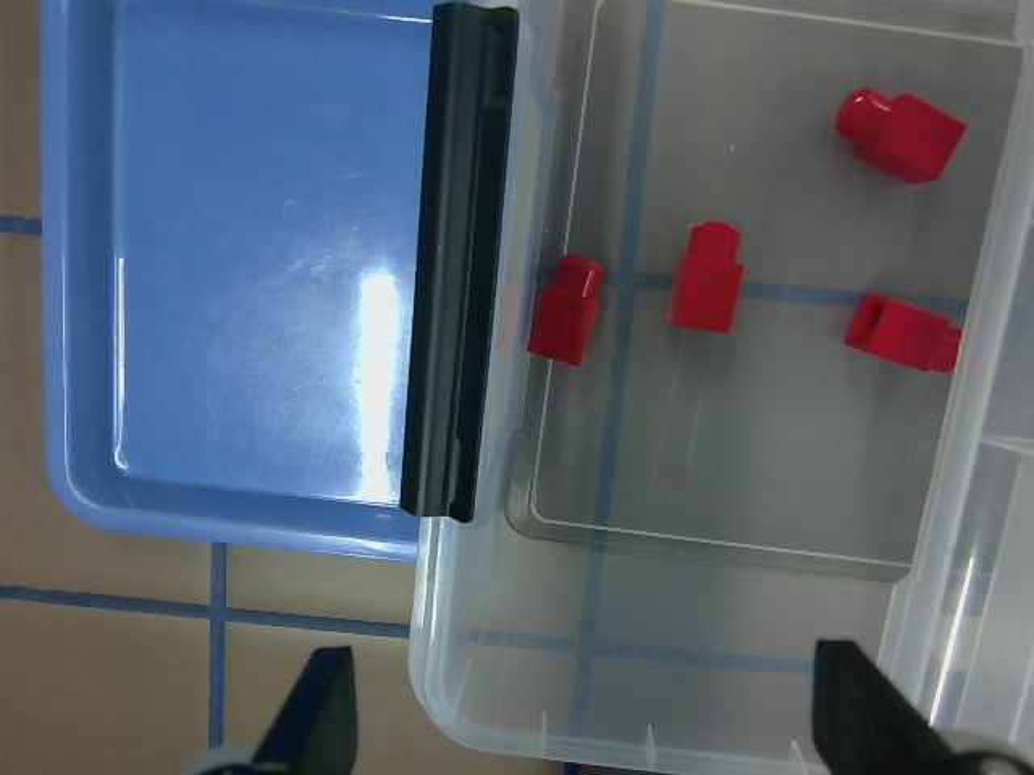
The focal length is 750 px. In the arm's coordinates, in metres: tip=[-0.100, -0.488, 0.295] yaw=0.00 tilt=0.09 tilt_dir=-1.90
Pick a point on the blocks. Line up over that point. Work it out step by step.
Blocks: pixel (566, 310)
Spot straight below the gripper: (555, 393)
Gap right in the picture ≈ 0.005 m
Gap up in the picture ≈ 0.053 m
Picture right, in the arm's axes = (cos(yaw), sin(yaw)) = (cos(0.00), sin(0.00)) = (1.000, 0.000)
Picture up, in the arm's axes = (-sin(yaw), cos(yaw)) = (0.000, 1.000)
Move = gap right * picture right + gap up * picture up = 0.005 * (1.000, 0.000) + 0.053 * (0.000, 1.000) = (0.005, 0.053) m
Target = tip + move = (-0.100, -0.488) + (0.005, 0.053) = (-0.095, -0.435) m
Length of the move = sqrt(0.005^2 + 0.053^2) = 0.053 m
Lined up before the move (within 0.02 m)? 0.053 >= 0.02, so no
